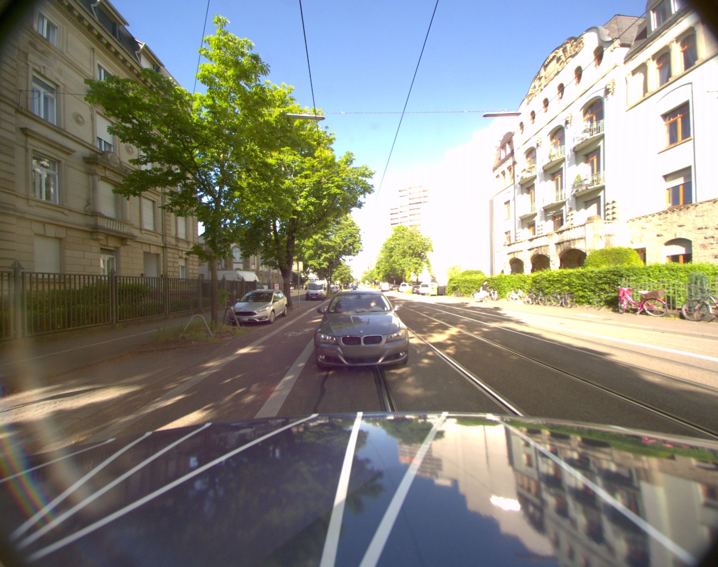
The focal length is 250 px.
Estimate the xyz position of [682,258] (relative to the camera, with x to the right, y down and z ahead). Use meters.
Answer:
(17.34, -1.49, 13.59)

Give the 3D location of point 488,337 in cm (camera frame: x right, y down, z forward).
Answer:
(399, 159, 787)

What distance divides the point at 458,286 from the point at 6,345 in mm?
28967

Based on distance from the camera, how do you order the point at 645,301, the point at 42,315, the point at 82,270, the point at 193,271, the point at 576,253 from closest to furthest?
the point at 42,315 < the point at 645,301 < the point at 82,270 < the point at 576,253 < the point at 193,271

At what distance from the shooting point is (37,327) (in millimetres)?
7165

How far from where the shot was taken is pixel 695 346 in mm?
6320

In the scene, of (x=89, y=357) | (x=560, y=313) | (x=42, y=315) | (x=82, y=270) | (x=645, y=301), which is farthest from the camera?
(x=82, y=270)

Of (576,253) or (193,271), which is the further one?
(193,271)

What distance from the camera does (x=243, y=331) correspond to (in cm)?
923

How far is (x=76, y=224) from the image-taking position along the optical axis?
1327 cm

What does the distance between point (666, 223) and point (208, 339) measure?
23021 millimetres

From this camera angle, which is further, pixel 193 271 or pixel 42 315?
pixel 193 271

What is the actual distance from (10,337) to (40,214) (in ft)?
30.9

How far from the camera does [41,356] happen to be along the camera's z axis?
244 inches

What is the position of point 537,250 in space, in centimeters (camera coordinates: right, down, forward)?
(1466, -299, 2091)

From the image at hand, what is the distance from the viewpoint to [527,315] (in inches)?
506

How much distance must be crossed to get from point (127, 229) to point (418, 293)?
3443cm

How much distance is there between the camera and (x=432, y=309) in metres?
16.2

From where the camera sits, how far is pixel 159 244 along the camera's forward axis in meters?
18.6

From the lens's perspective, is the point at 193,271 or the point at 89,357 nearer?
the point at 89,357

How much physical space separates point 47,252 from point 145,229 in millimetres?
6126

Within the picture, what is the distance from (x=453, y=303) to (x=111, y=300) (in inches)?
827

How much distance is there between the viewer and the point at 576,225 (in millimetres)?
19201
